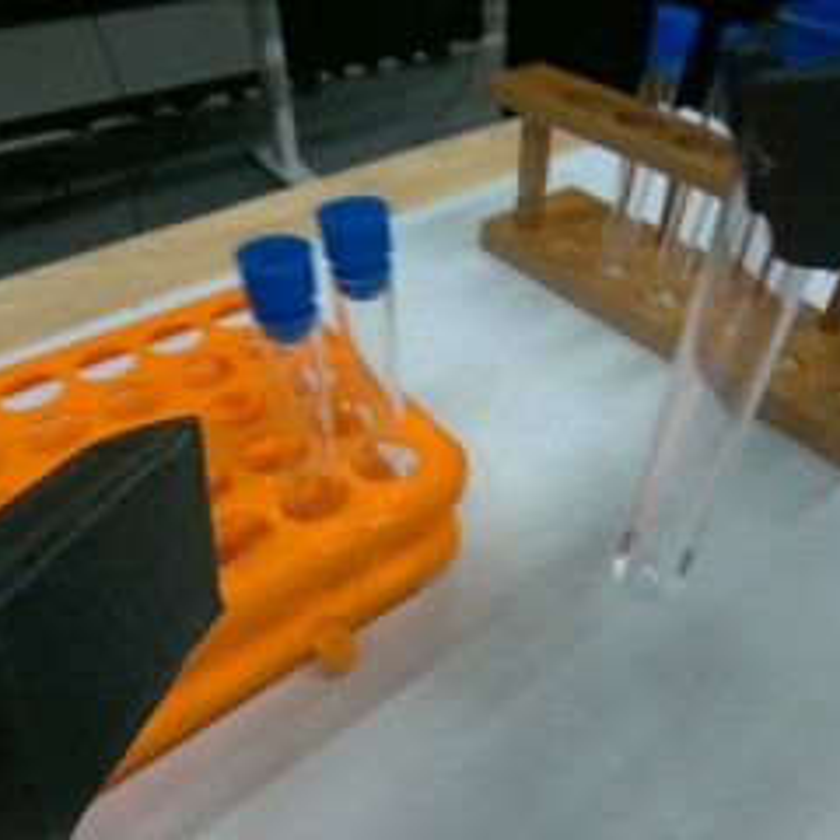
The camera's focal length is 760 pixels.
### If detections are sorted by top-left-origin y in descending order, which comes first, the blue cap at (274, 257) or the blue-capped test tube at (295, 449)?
the blue-capped test tube

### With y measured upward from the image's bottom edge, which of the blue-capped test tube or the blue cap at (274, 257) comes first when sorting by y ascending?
the blue-capped test tube

